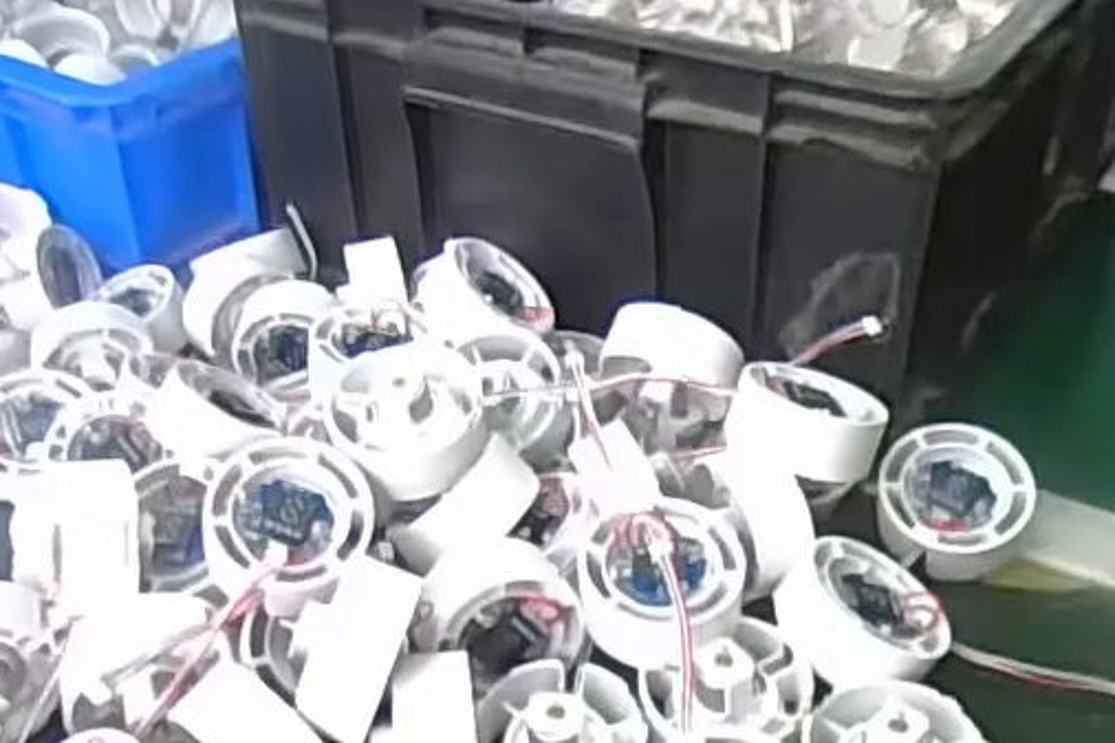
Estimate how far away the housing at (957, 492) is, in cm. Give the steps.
Edges: (875, 499), (1039, 499)
Physical span ≈ 6.2 cm
Span in the image = 1039 − 875 = 164 px
Focal length ≈ 1260 px
Depth = focal length × physical span ÷ span in the image = 1260 × 6.2 ÷ 164 = 47.6 cm
